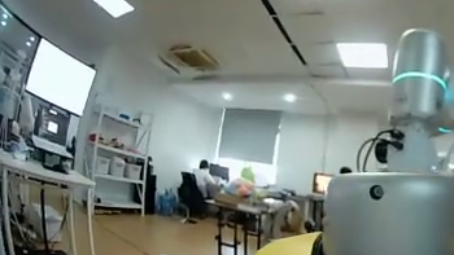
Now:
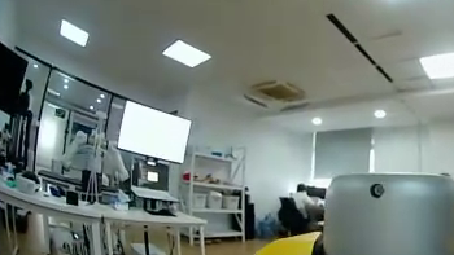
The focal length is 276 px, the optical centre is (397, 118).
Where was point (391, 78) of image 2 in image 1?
[305, 60]
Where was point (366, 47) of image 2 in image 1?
[284, 22]
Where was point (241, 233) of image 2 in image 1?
[141, 206]
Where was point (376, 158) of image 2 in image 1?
[281, 144]
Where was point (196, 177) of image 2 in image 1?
[101, 140]
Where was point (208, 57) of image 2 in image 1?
[131, 9]
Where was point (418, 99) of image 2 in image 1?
[330, 86]
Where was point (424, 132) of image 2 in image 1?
[332, 123]
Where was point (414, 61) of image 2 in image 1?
[331, 46]
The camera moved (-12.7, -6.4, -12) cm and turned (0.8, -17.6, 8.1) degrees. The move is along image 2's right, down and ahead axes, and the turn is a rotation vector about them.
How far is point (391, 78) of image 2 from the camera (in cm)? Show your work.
Same point in image 1: (305, 60)
Lens distortion: too large to triangulate
Depth by eye ≈ 392.7 cm
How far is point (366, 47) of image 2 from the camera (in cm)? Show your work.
Same point in image 1: (284, 22)
Lens distortion: too large to triangulate
Depth by eye ≈ 311.6 cm
